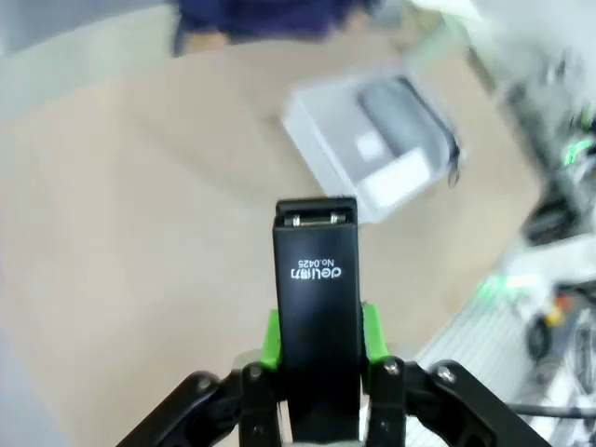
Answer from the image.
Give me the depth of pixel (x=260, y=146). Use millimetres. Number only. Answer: 471
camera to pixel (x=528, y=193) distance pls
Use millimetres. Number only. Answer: 777
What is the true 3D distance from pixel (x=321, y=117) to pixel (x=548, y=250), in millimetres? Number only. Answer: 688
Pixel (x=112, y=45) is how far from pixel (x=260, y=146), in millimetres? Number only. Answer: 1277
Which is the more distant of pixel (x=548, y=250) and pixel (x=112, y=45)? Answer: pixel (x=112, y=45)
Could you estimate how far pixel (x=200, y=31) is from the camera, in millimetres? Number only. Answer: 476
